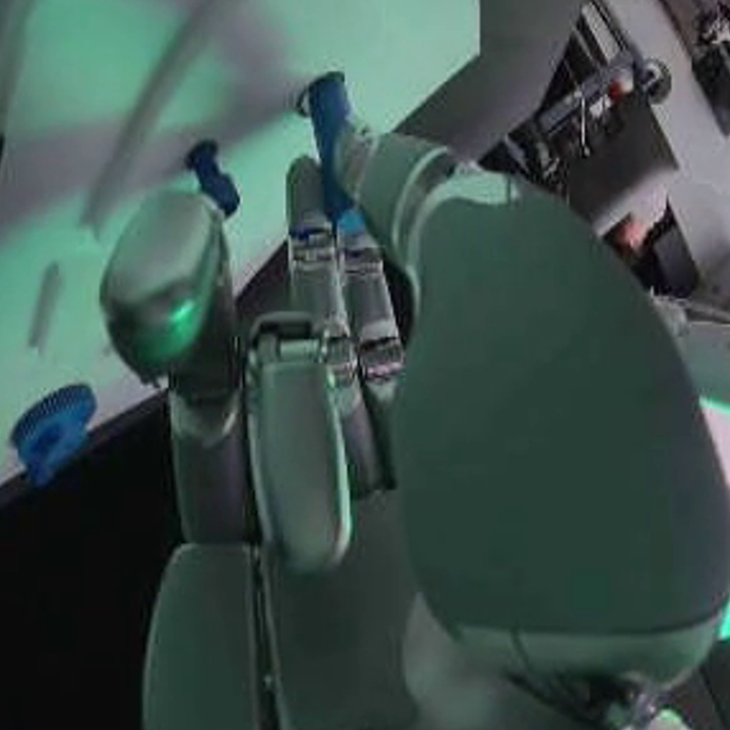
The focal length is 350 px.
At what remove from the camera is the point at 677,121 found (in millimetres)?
1689

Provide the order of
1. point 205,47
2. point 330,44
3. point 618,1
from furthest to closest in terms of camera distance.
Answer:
point 618,1, point 330,44, point 205,47

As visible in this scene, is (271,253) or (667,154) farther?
(667,154)

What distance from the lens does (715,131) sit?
1.521 m

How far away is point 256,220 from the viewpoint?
18.8 cm

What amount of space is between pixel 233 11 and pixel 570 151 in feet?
5.044

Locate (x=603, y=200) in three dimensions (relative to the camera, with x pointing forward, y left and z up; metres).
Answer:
(1.104, -0.971, 0.521)

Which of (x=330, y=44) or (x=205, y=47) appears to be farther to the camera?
(x=330, y=44)

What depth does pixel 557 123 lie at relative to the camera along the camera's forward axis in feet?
3.352

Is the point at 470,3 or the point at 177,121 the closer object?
the point at 177,121

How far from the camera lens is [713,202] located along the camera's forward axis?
5.796 feet

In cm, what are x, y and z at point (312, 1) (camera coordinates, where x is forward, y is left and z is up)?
(8.0, 2.1, 8.6)

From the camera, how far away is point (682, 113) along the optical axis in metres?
1.639

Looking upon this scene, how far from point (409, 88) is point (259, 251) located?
0.448 feet

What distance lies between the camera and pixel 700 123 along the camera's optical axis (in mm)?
1579

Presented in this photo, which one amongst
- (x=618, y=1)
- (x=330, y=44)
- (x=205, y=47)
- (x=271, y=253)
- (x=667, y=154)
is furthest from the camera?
(x=618, y=1)

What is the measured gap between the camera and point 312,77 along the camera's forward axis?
109 mm

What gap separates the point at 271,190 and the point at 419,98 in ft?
0.349

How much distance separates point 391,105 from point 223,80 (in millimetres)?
117

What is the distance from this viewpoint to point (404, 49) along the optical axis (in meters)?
0.131

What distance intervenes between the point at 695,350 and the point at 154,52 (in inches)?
20.72

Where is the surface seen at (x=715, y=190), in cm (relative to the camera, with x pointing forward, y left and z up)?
(171.1, -294.2, 107.3)

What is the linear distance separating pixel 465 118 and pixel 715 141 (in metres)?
3.252
